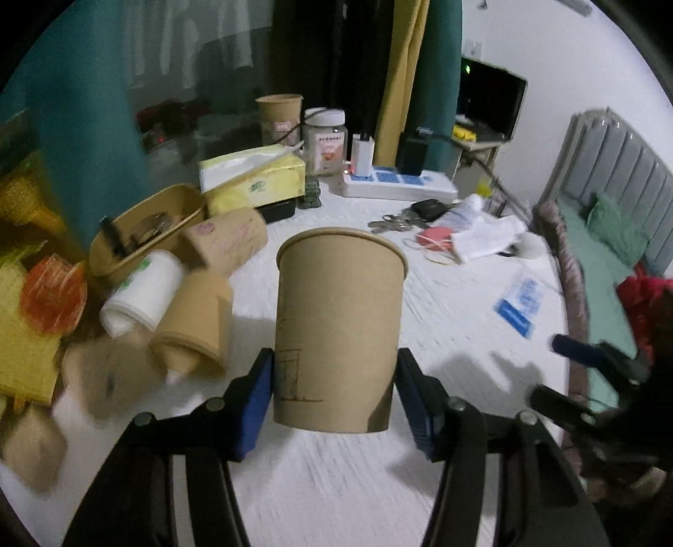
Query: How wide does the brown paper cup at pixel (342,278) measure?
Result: 5.6 centimeters
